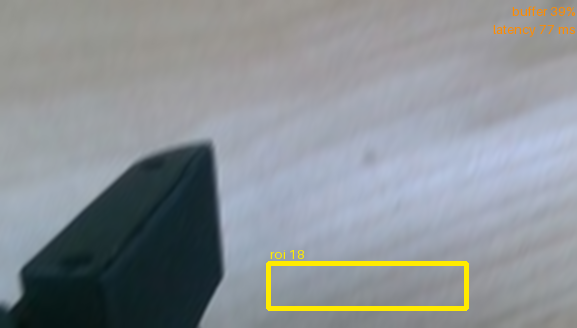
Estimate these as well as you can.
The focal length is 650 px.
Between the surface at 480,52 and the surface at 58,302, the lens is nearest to the surface at 58,302.
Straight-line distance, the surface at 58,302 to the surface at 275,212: 8 centimeters.
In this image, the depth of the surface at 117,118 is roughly 16 centimeters.
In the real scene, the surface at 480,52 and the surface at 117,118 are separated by 9 centimeters, point to point.
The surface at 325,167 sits 15 centimeters from the camera.
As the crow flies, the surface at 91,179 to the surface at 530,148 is 10 centimeters.
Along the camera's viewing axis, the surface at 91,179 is 15 centimeters out.
